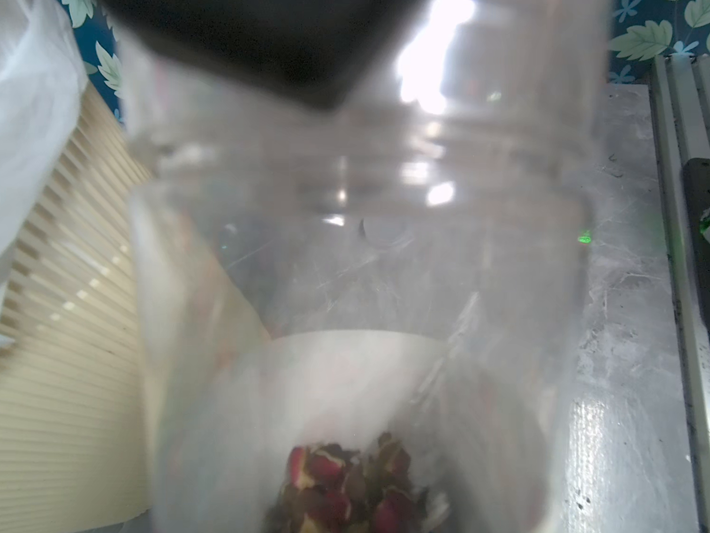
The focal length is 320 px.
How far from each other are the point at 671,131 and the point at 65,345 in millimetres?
614

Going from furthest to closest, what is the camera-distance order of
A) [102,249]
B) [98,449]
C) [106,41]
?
[106,41] → [98,449] → [102,249]

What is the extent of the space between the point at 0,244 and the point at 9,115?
0.137ft

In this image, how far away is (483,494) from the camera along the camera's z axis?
8.33 inches

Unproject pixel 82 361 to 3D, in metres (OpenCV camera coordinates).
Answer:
(-0.134, 0.044, 0.160)

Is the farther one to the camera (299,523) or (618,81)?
(618,81)

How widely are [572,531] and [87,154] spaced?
35.8 cm

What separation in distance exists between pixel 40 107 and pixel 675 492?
41.1 centimetres

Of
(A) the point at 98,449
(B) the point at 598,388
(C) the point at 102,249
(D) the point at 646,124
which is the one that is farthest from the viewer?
(D) the point at 646,124

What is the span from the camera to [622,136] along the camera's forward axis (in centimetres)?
40.8

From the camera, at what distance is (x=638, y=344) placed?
0.271 meters

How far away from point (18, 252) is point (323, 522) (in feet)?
0.503

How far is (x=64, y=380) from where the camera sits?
0.513ft

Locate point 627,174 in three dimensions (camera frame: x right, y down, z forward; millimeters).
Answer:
(328, -103, 374)

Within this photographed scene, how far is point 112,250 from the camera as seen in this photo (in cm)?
16.3

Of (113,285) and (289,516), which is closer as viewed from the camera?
(289,516)

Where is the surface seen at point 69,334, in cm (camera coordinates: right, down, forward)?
(-13.1, 3.0, 15.0)

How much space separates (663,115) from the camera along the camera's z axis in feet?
1.331

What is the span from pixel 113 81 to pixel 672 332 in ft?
2.515

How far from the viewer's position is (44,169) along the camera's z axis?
0.128 m

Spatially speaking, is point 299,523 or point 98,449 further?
point 98,449

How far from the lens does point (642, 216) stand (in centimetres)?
33.9

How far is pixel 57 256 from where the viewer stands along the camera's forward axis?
138 mm
